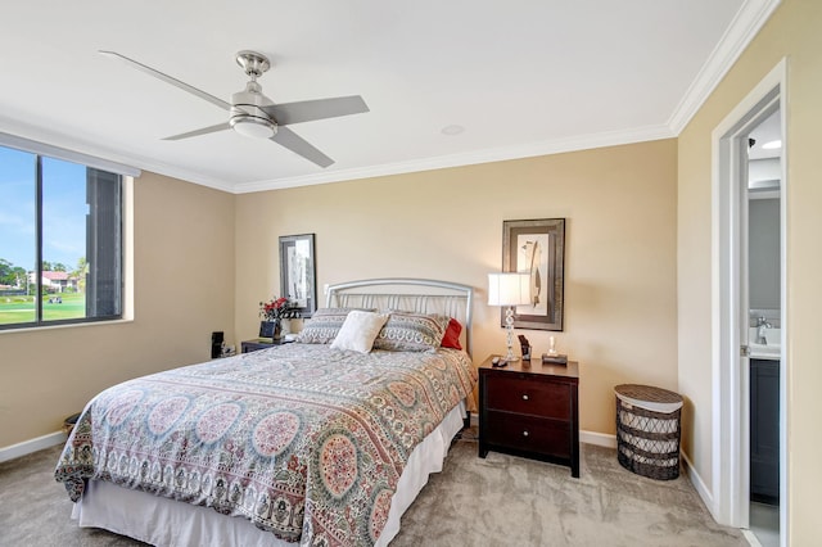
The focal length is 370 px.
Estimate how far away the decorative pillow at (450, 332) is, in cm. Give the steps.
Edges: (451, 317), (451, 349)
Real size ≈ 28.2 cm
Apparent size = 349 - 317 = 32 px
Distance = focal length × real size / apparent size = 370 × 28.2 / 32 = 326.1 cm
